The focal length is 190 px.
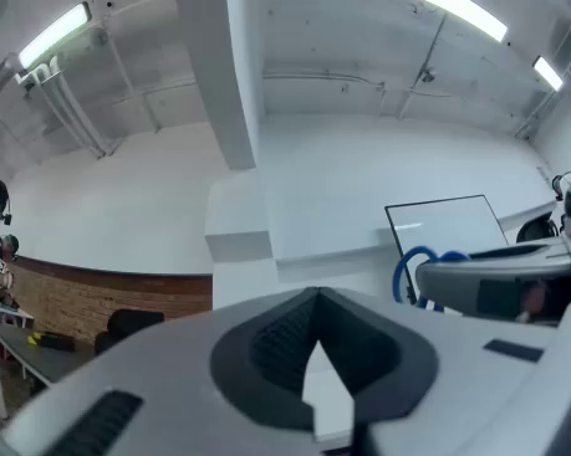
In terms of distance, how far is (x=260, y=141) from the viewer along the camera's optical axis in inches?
68.05

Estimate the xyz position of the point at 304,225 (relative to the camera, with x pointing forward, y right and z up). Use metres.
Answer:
(1.361, 0.134, 0.017)

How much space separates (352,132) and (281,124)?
78.9 centimetres

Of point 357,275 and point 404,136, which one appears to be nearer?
point 357,275

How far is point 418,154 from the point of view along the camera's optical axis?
1.62 metres

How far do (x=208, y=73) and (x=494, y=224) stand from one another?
7.995ft

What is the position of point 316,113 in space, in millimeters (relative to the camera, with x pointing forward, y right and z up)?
(1910, 331, 1339)

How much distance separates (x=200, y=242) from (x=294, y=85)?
5.711 feet

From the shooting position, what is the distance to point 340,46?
132.4 cm

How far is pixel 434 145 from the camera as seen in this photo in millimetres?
1685

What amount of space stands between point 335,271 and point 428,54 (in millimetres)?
2626

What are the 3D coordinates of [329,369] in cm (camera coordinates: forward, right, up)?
(110.9, 24.8, -95.6)

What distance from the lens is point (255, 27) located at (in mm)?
983

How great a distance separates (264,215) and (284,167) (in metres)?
0.60

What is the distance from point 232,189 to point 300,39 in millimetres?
1650

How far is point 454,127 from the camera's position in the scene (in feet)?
6.08

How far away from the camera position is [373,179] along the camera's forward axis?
1.50 meters

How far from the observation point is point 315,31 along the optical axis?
121.0cm

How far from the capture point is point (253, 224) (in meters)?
1.18

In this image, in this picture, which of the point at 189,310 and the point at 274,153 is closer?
the point at 189,310
